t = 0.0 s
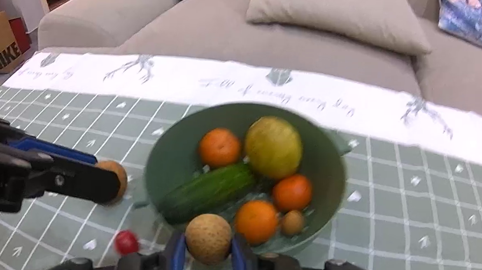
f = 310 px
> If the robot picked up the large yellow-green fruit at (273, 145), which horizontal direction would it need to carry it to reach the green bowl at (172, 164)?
left
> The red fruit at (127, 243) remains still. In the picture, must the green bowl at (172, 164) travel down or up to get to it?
down
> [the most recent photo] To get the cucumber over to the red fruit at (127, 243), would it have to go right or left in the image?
left
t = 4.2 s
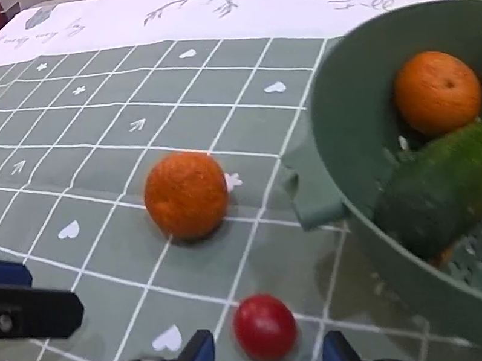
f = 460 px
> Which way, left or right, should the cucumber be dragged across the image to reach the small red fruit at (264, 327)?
left
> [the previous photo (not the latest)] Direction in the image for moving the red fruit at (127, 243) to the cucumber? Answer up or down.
up
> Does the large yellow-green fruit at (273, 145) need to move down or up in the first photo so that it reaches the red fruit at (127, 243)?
down
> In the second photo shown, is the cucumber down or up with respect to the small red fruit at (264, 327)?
up
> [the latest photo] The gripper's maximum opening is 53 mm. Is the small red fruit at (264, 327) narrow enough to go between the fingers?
yep
